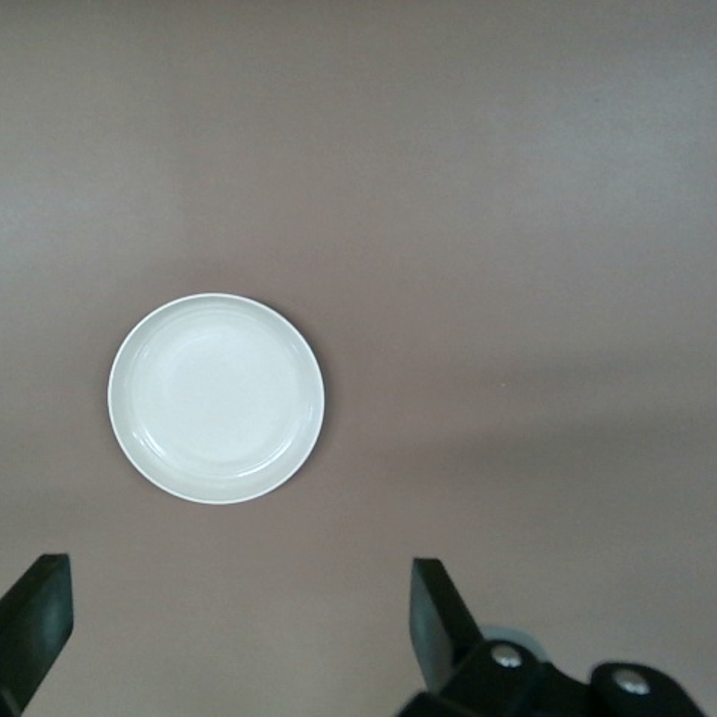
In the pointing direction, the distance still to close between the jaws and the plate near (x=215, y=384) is 0.389 m.
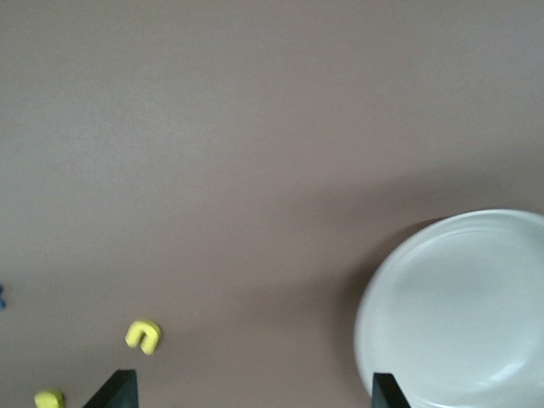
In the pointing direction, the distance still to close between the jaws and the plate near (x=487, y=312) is 0.166 m.
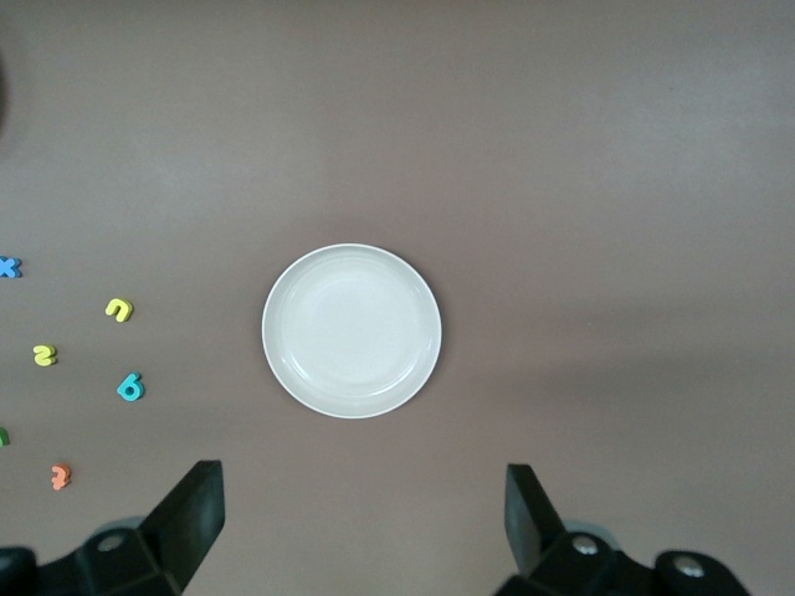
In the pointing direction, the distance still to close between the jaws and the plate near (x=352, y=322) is 0.390 m.
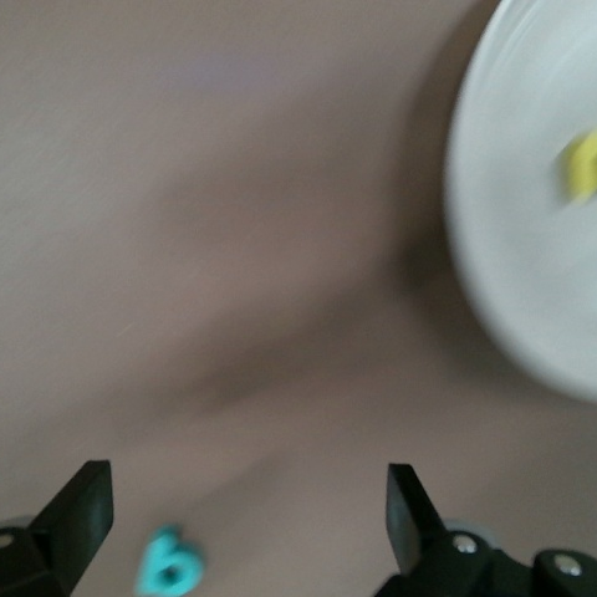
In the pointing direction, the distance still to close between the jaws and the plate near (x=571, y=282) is 0.052 m.
